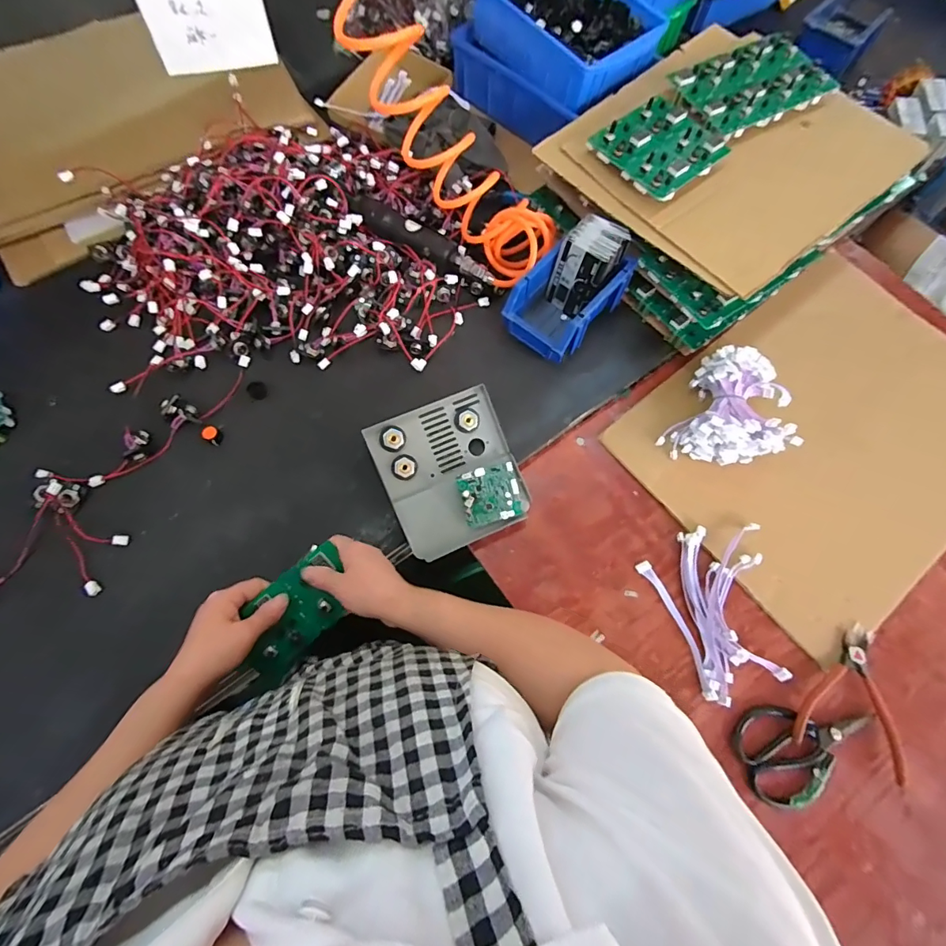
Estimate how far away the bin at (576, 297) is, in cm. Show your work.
Edge pixels: (627, 230), (522, 343)
Physical size across the view ≈ 20.4 cm
Size in pixels = √((627 − 522)² + (343 − 230)²) = 154 px
Focal length ≈ 470 px
Distance from the camera = focal length × physical size / size in pixels = 470 × 20.4 / 154 = 62.3 cm
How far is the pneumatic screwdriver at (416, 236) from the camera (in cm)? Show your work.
Edge pixels: (352, 203), (495, 284)
Physical size across the view ≈ 22.7 cm
Size in pixels = √((495 − 352)² + (284 − 203)²) = 164 px
Distance from the camera = focal length × physical size / size in pixels = 470 × 22.7 / 164 = 65.1 cm
